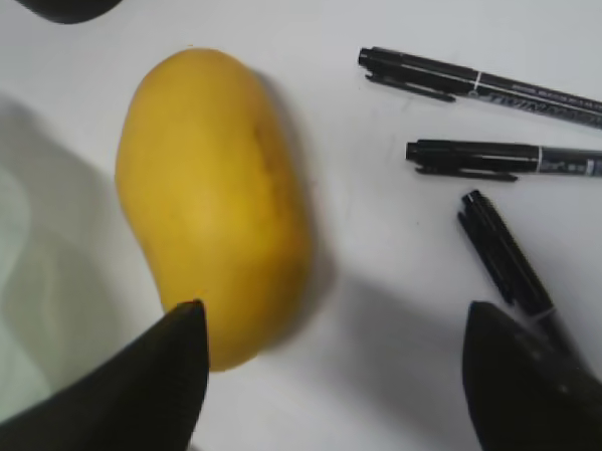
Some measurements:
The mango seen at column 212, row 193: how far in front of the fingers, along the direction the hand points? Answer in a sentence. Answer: The along-axis distance from the fingertips to the mango seen at column 212, row 193 works out to 5.4 cm.
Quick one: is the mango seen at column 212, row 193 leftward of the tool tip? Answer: yes
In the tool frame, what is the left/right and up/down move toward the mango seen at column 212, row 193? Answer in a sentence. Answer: The alignment correction needed for the mango seen at column 212, row 193 in the gripper's own frame is 3.9 cm left and 2.1 cm up.
